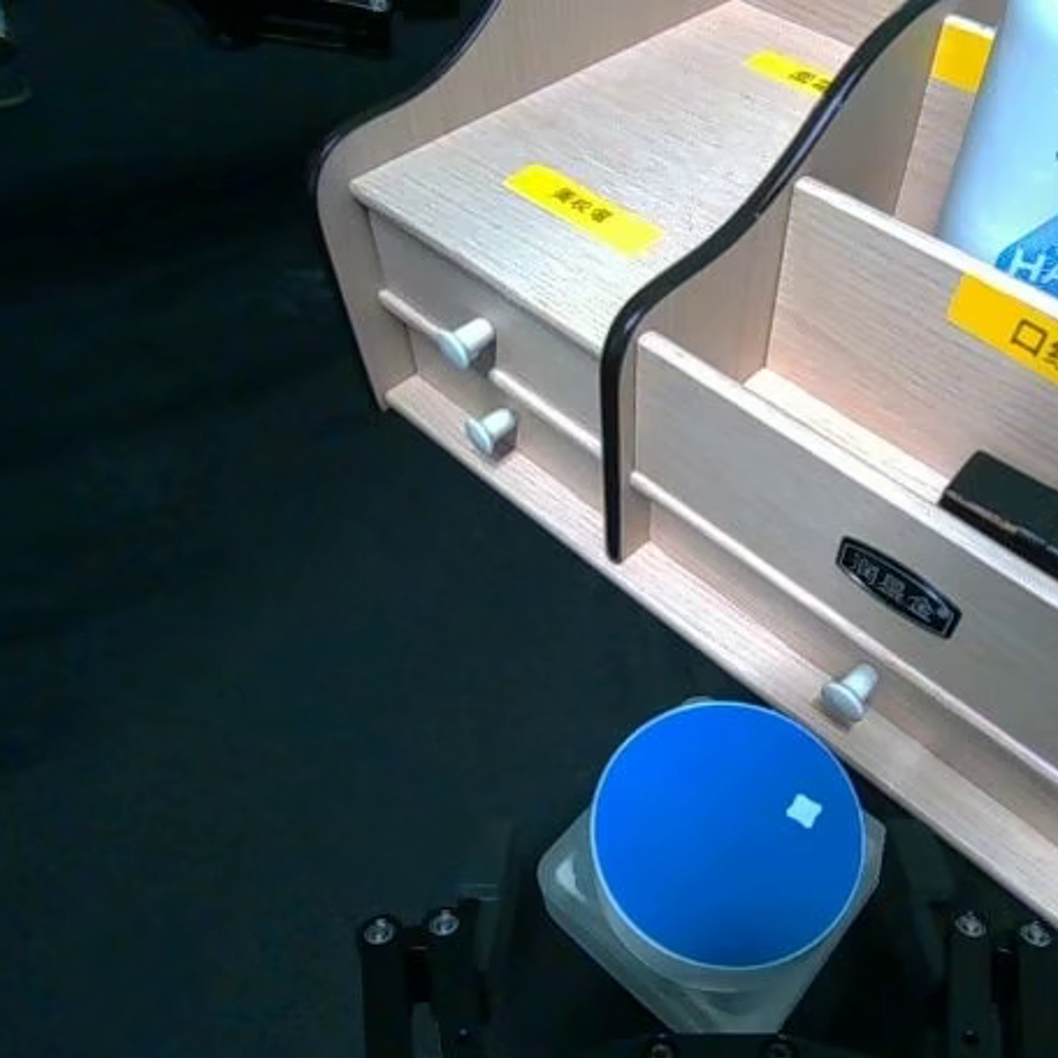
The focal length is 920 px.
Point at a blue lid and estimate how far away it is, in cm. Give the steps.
Location: (727, 822)
Opposite edges: (593, 825), (864, 845)
Size in the image = √((864 - 593)² + (845 - 825)²) = 272 px
Real size ≈ 5.2 cm
Distance = focal length · real size / size in the image = 920 · 5.2 / 272 = 17.6 cm
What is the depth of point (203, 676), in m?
0.255
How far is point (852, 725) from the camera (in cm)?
24.4
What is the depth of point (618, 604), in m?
0.273
